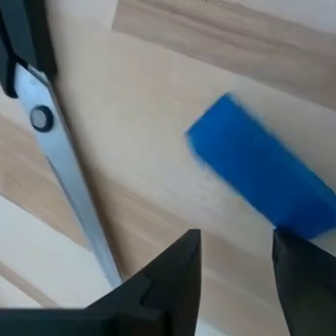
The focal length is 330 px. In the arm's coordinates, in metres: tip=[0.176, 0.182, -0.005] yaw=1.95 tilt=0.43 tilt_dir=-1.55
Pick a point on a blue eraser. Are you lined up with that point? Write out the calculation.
Blue eraser: pixel (267, 184)
Going straight down, the gripper lands at: (245, 236)
Offset right in the image ≈ 0.007 m
Offset up in the image ≈ 0.019 m
Image right, in the arm's axes = (cos(yaw), sin(yaw)) = (cos(1.95), sin(1.95)) = (-0.370, 0.929)
Image up, in the arm's axes = (-sin(yaw), cos(yaw)) = (-0.929, -0.370)
Move = offset right × image right + offset up × image up = 0.007 × (-0.370, 0.929) + 0.019 × (-0.929, -0.370) = (-0.020, -0.001) m
Target = tip + move = (0.176, 0.182) + (-0.020, -0.001) = (0.156, 0.181) m
Length of the move = √((-0.020)² + (-0.001)²) = 0.02002 m
Lined up (within 0.02 m)? 0.02002 ≥ 0.02, so no
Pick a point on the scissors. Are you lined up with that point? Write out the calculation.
Scissors: pixel (41, 113)
Going straight down, the gripper lands at: (245, 236)
Offset right in the image ≈ -0.083 m
Offset up in the image ≈ 0.041 m
Image right, in the arm's axes = (cos(yaw), sin(yaw)) = (cos(1.95), sin(1.95)) = (-0.370, 0.929)
Image up, in the arm's axes = (-sin(yaw), cos(yaw)) = (-0.929, -0.370)
Move = offset right × image right + offset up × image up = -0.083 × (-0.370, 0.929) + 0.041 × (-0.929, -0.370) = (-0.007, -0.092) m
Target = tip + move = (0.176, 0.182) + (-0.007, -0.092) = (0.169, 0.090) m
Length of the move = √((-0.007)² + (-0.092)²) = 0.092 m
Lined up (within 0.02 m)? 0.092 ≥ 0.02, so no
